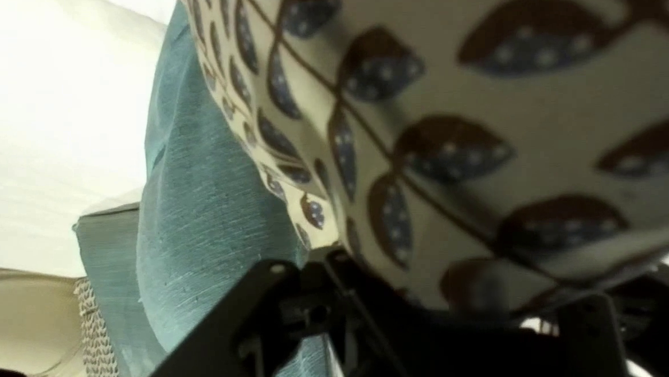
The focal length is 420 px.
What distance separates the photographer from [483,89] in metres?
0.065

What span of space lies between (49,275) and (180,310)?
3.476ft

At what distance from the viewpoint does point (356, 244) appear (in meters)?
0.110

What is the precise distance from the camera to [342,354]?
0.113 m

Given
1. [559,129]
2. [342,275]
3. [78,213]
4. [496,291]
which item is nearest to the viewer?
[559,129]

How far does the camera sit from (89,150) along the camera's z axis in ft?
2.150

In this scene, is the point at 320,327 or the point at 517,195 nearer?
the point at 517,195

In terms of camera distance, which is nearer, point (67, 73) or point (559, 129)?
point (559, 129)

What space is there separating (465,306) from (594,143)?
45 millimetres

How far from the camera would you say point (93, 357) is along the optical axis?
3.507 ft

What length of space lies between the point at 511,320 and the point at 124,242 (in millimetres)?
717

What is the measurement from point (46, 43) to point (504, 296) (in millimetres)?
595

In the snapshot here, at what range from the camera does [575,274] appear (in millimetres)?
76

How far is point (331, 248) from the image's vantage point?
130 millimetres

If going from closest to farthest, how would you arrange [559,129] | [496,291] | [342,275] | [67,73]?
[559,129], [496,291], [342,275], [67,73]

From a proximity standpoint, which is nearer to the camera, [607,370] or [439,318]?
[607,370]

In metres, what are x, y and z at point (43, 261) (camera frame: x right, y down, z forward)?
(-0.707, 0.177, 1.035)

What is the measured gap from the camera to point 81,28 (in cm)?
48.6

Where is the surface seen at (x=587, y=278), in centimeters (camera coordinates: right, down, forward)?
(4.6, 1.6, 7.6)

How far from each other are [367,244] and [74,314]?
4.245ft

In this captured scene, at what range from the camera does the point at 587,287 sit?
7.9 cm

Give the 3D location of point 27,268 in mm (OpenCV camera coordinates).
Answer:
(-782, 203, 1084)

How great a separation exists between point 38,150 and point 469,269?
763mm
